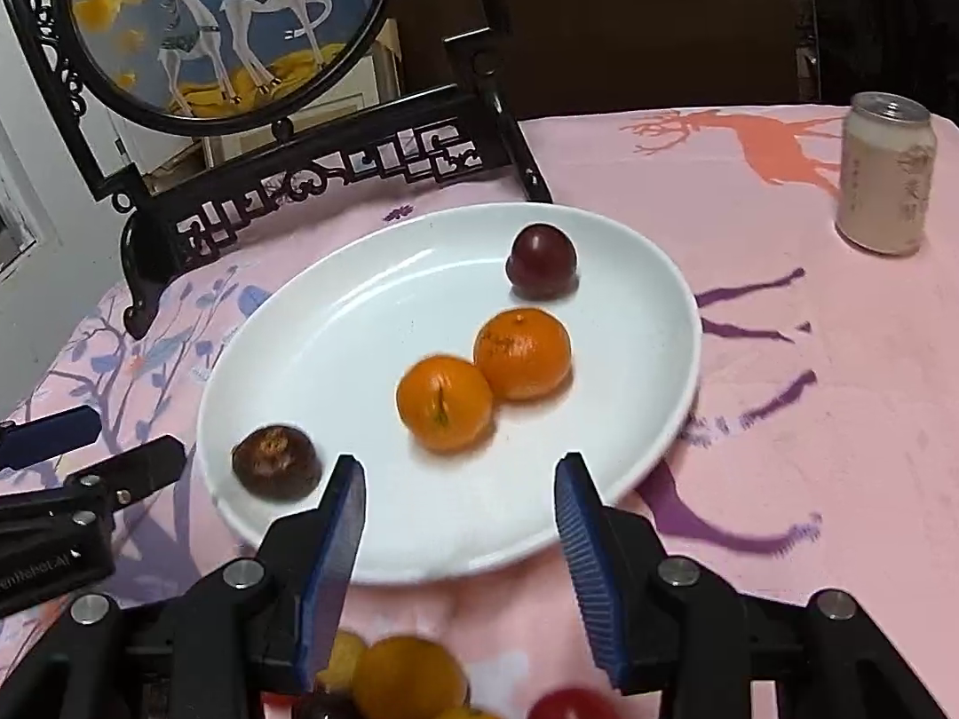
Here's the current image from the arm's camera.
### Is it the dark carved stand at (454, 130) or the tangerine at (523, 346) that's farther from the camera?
The dark carved stand

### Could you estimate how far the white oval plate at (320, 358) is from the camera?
324 mm

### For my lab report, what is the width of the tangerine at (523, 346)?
43 mm

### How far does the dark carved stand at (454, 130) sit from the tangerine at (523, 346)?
274 mm

